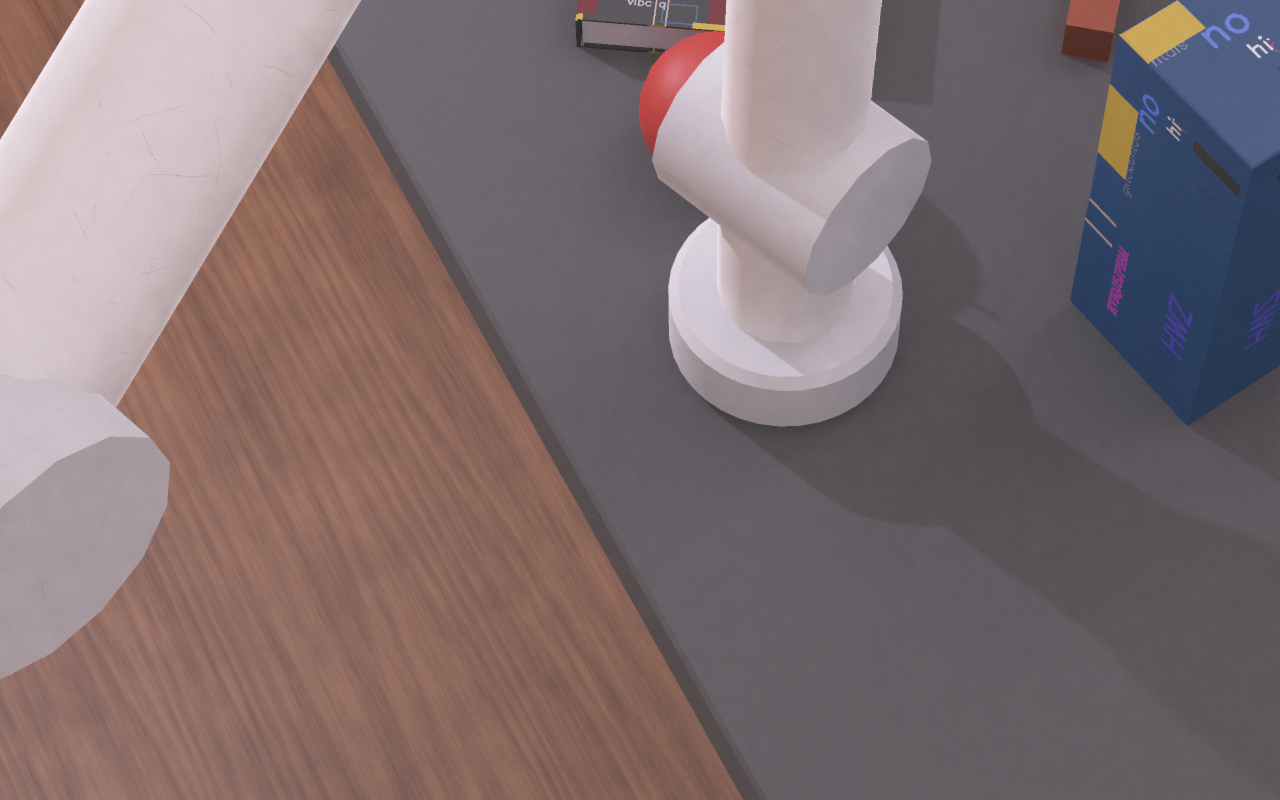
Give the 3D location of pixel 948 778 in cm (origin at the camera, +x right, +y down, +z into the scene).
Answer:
(11.6, 14.2, 123.2)

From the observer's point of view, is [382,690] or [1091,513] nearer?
[1091,513]

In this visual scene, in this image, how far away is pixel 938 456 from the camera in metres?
1.30

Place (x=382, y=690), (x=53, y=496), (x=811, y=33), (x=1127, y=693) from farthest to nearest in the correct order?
(x=382, y=690)
(x=1127, y=693)
(x=811, y=33)
(x=53, y=496)

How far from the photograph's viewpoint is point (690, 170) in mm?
1220

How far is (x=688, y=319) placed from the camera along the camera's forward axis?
1.30 meters

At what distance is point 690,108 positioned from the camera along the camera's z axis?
1212mm

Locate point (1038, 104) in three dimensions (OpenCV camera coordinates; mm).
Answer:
(169, -125, 1394)

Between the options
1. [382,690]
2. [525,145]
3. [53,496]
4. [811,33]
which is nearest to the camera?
[53,496]

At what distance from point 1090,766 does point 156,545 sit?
1063 millimetres

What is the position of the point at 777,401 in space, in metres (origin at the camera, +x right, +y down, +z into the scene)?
(0.054, 0.001, 1.292)

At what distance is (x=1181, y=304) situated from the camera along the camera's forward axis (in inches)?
49.57

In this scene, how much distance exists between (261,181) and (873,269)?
108.7 cm

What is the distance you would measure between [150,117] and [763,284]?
53.7 cm

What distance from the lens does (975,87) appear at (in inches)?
55.08

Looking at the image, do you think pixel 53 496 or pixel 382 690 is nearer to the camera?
pixel 53 496

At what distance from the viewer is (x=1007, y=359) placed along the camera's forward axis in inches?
52.28

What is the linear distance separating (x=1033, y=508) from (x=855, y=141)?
0.18 metres

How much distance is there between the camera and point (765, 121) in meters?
1.17

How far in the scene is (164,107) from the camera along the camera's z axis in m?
0.75

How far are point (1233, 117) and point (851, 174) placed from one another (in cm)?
13.7
